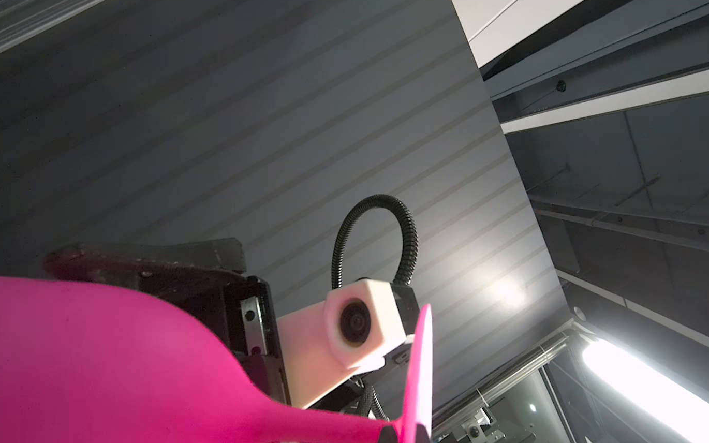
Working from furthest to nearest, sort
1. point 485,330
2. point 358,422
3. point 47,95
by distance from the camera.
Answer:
point 485,330 > point 47,95 > point 358,422

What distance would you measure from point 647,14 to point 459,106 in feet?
6.890

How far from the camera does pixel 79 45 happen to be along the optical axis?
2.159 ft

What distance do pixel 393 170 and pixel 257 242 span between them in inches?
11.86

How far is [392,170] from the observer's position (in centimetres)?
71.9

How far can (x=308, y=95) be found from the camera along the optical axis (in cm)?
69.2

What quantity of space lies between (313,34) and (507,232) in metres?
0.547

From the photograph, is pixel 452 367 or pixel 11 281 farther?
pixel 452 367

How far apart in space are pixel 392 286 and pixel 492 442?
2.517ft

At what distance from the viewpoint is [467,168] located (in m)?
0.730

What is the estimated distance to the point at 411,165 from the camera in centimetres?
72.1

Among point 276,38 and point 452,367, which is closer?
point 276,38

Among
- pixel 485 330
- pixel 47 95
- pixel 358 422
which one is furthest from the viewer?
pixel 485 330

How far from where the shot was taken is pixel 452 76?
0.706 m

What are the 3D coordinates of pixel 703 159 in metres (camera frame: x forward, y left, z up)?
(2.102, -2.381, 0.404)

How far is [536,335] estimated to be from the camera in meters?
0.797

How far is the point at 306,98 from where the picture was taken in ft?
2.270

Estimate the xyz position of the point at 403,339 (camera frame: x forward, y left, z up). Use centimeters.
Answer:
(16.2, -2.4, -5.3)

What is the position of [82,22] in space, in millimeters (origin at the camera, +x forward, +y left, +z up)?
(655, 435, 300)

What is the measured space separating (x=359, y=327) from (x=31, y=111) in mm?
753

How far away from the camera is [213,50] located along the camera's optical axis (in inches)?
26.47

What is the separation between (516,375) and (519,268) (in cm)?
24.8
